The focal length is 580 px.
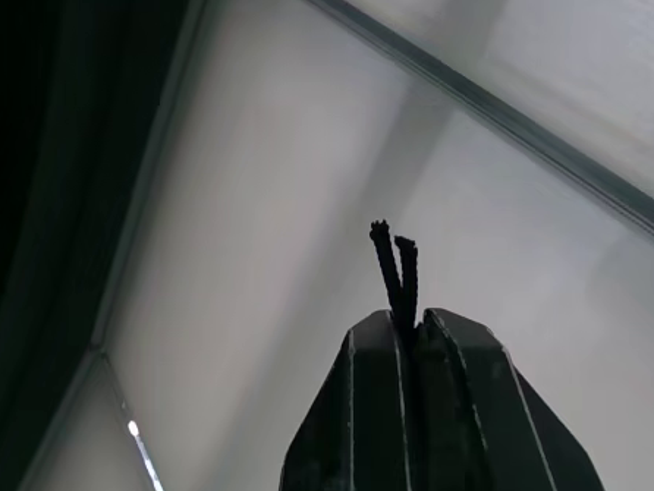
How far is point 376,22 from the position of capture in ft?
2.437

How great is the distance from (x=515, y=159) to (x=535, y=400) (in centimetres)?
54.5

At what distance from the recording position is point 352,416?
0.069 meters

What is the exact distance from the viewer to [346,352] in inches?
3.19

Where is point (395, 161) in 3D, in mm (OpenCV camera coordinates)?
(83, -101, 705)

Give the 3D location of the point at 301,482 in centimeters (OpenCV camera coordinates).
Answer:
(-0.3, 2.7, 6.5)

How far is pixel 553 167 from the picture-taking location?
0.548 meters

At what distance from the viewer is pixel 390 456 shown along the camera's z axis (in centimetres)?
6.4

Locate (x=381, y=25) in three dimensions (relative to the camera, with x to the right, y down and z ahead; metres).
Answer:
(0.070, -0.276, 0.735)

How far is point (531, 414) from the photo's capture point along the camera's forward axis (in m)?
0.069

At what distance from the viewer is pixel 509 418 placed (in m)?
0.067

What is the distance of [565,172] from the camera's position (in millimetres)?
538

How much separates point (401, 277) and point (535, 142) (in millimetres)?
512

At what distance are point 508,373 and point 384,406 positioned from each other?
0.017m

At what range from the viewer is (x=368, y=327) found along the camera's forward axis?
0.284ft
